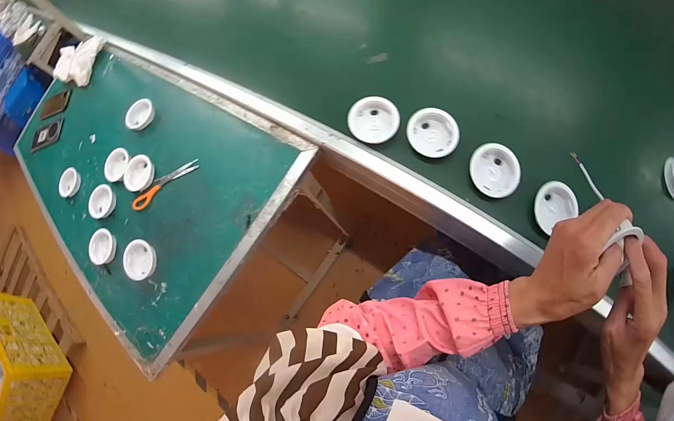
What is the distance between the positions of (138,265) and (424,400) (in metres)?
0.503

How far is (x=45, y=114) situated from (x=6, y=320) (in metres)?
1.221

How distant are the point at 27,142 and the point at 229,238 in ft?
2.772

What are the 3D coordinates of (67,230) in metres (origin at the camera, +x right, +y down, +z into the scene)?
(-0.608, 0.064, 0.583)

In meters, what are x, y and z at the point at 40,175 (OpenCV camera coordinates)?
(-0.815, -0.077, 0.654)

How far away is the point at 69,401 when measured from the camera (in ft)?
4.063

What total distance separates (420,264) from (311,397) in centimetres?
43.6

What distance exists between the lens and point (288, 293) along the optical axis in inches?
44.42

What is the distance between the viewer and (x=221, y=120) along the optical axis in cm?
56.1

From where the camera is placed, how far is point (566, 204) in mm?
388

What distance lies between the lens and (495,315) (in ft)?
0.930

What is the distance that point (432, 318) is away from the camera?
0.328 m

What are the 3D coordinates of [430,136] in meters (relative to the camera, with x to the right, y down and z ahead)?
(0.137, -0.101, 0.460)

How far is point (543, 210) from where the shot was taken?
0.396 meters

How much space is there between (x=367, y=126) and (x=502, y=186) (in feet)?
0.709

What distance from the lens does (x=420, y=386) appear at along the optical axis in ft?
0.878

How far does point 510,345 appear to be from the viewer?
49.8 cm
